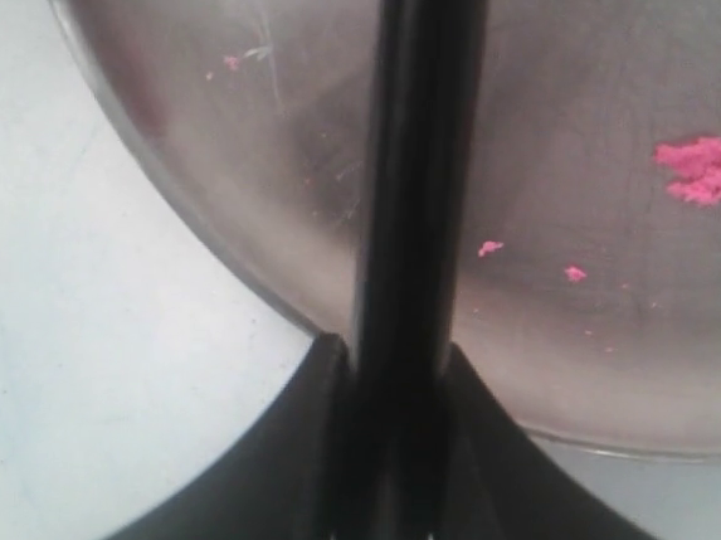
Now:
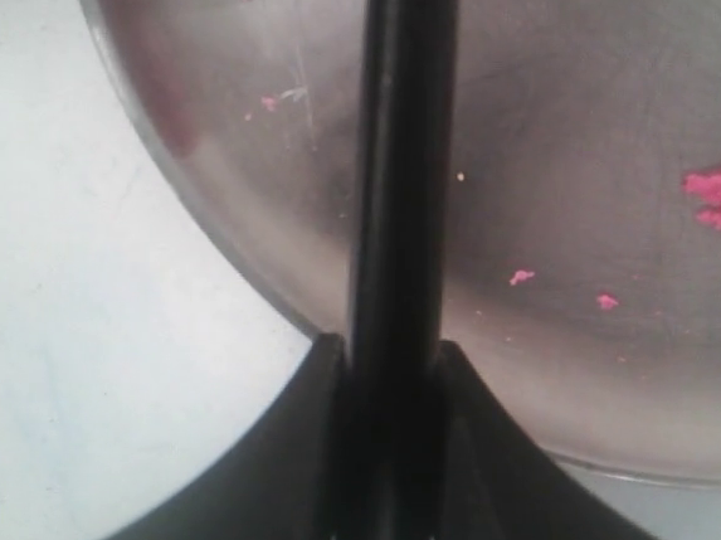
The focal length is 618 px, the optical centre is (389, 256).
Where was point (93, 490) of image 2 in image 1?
[49, 463]
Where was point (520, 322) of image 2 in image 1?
[488, 294]
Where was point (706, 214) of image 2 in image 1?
[676, 186]
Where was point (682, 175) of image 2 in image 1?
[653, 146]
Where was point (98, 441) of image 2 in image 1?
[53, 413]
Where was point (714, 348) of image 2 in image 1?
[680, 321]
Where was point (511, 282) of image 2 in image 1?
[479, 253]
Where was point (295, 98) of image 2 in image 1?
[259, 58]
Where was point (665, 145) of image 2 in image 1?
[636, 115]
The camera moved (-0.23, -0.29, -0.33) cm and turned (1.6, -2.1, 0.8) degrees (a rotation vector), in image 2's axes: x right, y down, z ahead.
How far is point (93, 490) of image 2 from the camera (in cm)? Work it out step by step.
Same point in image 1: (49, 463)
Lens distortion: small
Corrected for the turn = (49, 463) rotated by (-1.6, 2.1, -0.8) degrees = (78, 483)
Parallax in x = 78 − 93 = -15 px
Pixels from centre = 78 − 389 = -311 px
Depth = (focal length × move right − pixels from centre × move ahead) / parallax = (618 × (-0.23) − (-311) × (-0.33)) / (-15) = (-142.14 − 102.63) / (-15) = -244.77 / (-15) = 16.3 cm
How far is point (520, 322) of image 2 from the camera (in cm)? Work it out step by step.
Same point in image 1: (488, 294)
Lens distortion: small
Corrected for the turn = (488, 294) rotated by (-1.6, 2.1, -0.8) degrees = (512, 310)
Parallax in y = 310 − 322 = -12 px
Pixels from centre = 310 − 256 = 54 px
Depth = (focal length × move down − pixels from centre × move ahead) / parallax = (618 × (-0.29) − 54 × (-0.33)) / (-12) = (-179.22 − (-17.82)) / (-12) = -161.4 / (-12) = 13.5 cm
